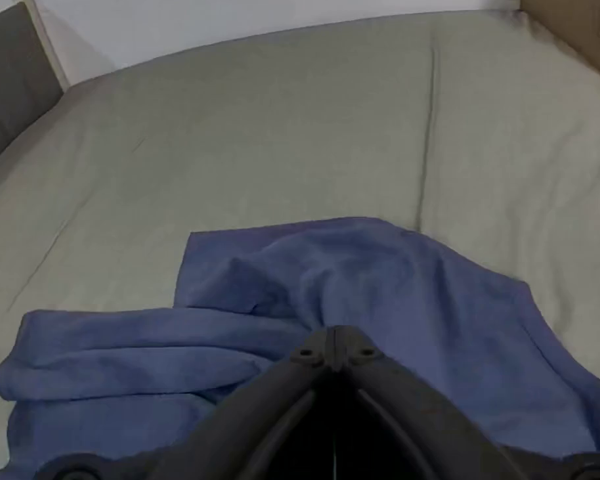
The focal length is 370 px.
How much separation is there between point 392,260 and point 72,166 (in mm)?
617

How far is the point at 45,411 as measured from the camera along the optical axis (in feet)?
0.963

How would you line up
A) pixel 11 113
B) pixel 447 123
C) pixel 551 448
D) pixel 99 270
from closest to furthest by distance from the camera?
pixel 551 448
pixel 99 270
pixel 447 123
pixel 11 113

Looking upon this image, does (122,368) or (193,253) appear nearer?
(122,368)

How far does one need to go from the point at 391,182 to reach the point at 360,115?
0.539 ft

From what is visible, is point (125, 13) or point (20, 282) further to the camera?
point (125, 13)

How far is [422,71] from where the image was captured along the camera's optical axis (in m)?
0.588

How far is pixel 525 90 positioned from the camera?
1.595ft

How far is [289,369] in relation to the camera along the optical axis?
0.091m

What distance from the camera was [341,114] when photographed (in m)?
0.534

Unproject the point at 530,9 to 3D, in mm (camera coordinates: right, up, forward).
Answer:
(617, 599, 733)

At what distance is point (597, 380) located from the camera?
0.208 metres

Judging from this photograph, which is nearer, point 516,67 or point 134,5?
point 516,67

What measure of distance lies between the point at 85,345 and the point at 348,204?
1.045ft

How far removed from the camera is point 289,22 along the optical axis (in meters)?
0.926

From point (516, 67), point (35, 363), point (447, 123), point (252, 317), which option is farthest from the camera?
point (516, 67)

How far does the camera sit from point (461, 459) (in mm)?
56

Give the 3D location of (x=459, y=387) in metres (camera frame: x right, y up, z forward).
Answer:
(0.114, -0.112, 0.247)

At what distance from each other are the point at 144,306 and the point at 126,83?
2.582 ft

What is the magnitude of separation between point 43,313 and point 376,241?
38.9 cm

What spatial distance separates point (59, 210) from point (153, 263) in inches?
10.34

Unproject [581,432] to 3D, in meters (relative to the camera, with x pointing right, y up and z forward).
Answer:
(0.183, -0.141, 0.185)

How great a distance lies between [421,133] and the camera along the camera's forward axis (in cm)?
46.3
